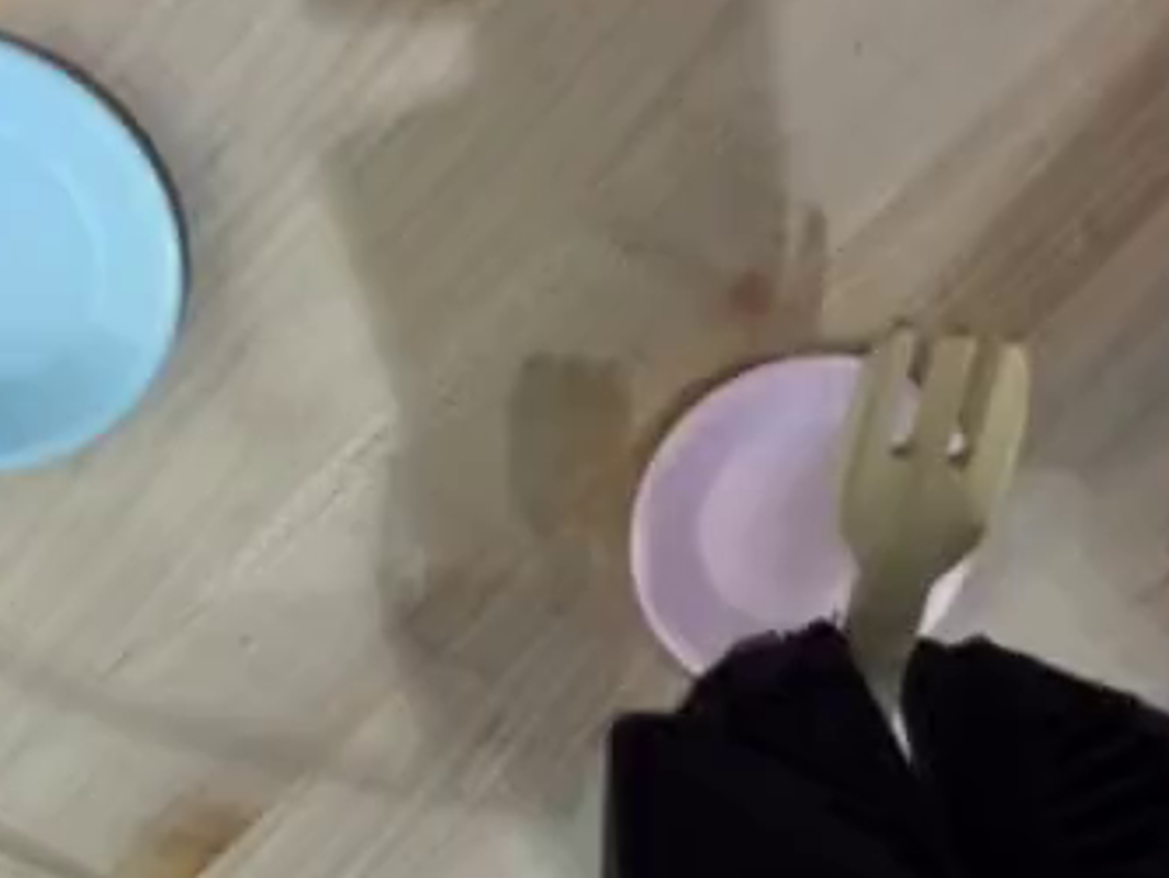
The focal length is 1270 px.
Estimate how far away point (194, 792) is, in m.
0.287
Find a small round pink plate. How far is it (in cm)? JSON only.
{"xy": [743, 564], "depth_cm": 28.5}
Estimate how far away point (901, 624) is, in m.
0.198
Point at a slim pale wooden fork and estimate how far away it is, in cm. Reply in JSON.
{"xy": [922, 487], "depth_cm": 19.2}
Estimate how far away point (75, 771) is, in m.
0.281
